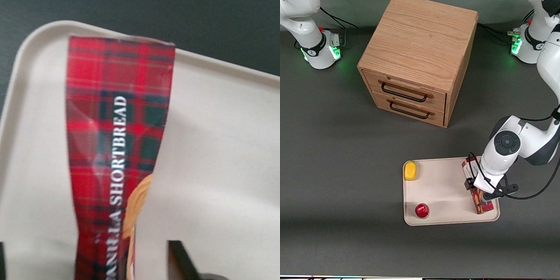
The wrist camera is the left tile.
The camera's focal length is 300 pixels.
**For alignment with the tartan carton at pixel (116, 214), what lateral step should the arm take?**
16 millimetres to the right

